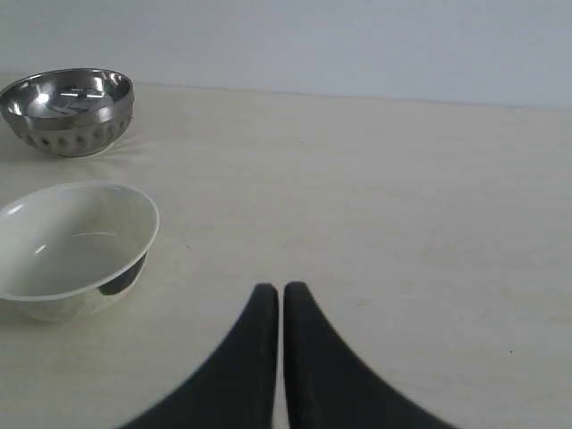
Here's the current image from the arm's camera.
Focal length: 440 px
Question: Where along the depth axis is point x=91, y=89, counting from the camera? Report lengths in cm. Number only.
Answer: 53.5

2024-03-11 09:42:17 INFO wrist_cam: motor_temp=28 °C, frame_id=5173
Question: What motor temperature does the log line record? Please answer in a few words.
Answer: 28 °C

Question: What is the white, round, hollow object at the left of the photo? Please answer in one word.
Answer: Bowl

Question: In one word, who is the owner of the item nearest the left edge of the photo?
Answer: Unknown

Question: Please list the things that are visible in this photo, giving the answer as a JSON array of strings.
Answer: ["white bowl", "shiny metal bowl-shaped object", "pale tabletop", "pale backdrop", "dark gripper fingers"]

